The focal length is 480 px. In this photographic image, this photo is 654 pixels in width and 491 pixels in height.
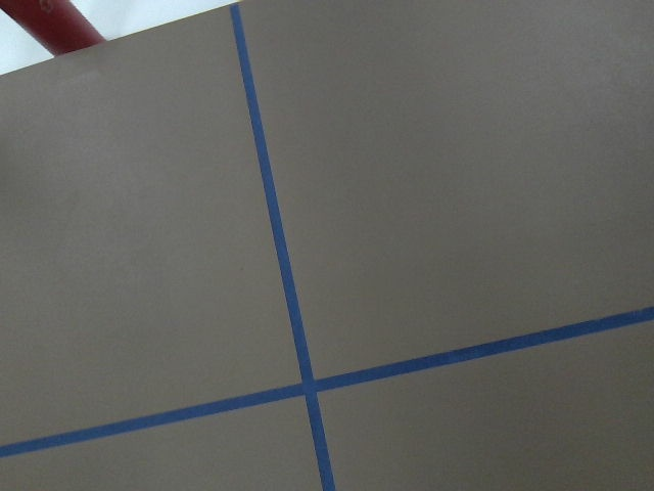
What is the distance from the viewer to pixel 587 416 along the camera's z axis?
356 mm

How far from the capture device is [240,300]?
1.367 feet

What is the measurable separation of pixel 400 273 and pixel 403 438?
0.131m

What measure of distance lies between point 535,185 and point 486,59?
12.9 cm

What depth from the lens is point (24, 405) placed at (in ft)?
1.388

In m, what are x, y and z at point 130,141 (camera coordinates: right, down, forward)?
(-0.195, -0.105, 0.471)

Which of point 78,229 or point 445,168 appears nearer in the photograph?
point 445,168

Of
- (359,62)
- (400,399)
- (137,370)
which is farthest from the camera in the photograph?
(359,62)

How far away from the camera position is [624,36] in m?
0.424

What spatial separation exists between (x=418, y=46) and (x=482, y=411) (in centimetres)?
33.0

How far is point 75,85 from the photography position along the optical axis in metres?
0.497

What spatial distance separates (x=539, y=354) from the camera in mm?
371

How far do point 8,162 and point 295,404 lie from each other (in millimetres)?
383

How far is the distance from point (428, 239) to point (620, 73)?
226 millimetres

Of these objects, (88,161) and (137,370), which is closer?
(137,370)

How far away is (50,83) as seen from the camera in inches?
19.76

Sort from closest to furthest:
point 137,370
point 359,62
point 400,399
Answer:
point 400,399
point 137,370
point 359,62

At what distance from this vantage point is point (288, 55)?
46.9 cm

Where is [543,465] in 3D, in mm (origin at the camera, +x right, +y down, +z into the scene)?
(160, 162, 352)

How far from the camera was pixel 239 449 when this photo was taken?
1.271 feet

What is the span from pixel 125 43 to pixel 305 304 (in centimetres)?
34.1

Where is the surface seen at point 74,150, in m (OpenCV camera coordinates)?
(-0.255, -0.098, 0.478)
